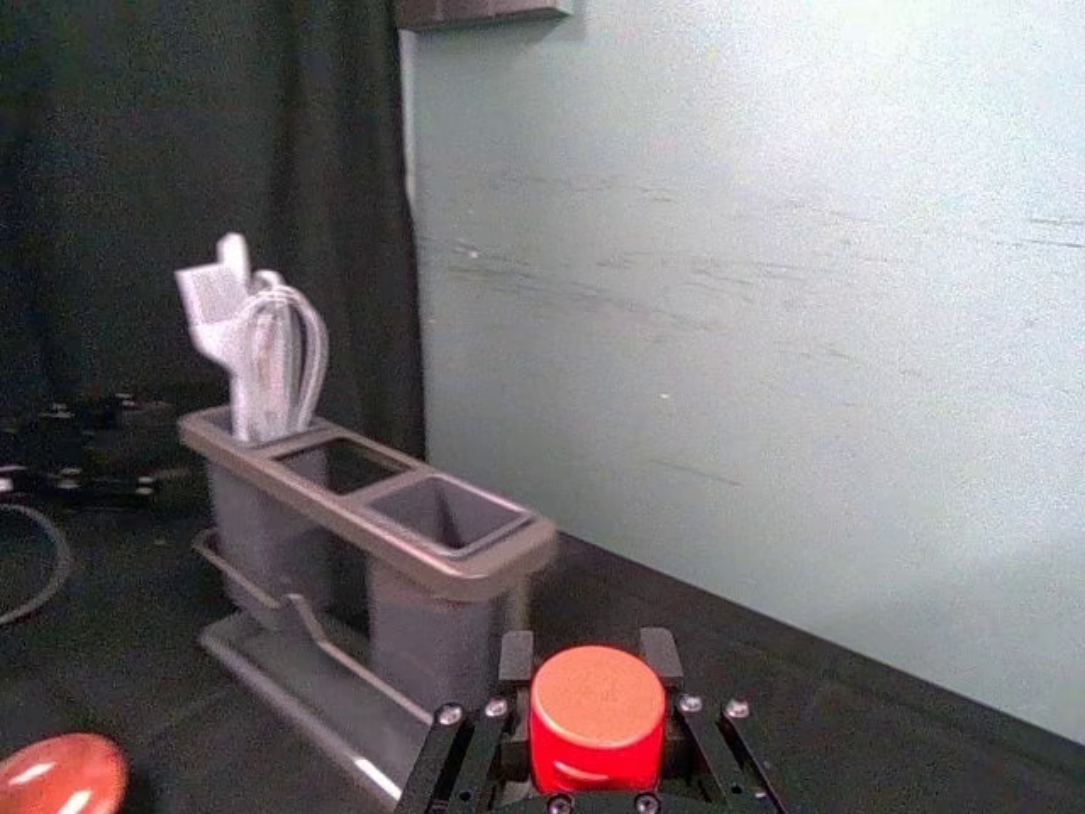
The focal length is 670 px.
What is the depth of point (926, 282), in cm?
64.9
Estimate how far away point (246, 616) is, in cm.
44.6
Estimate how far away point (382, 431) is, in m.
1.105
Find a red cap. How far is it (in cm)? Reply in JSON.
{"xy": [597, 696], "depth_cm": 12.1}
